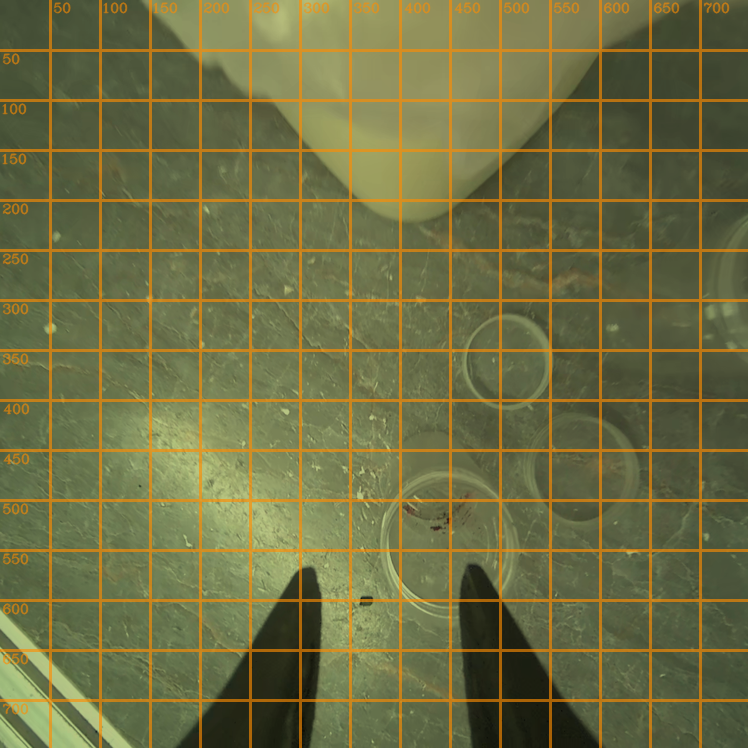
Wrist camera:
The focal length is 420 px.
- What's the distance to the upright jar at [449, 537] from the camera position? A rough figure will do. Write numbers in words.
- two hundred seventy-four millimetres
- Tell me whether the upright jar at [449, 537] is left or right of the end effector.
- right
